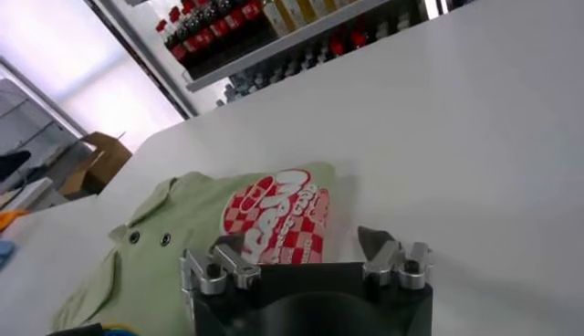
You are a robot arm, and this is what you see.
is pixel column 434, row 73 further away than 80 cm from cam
no
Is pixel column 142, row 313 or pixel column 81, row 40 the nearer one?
pixel column 142, row 313
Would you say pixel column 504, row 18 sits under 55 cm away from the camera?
yes
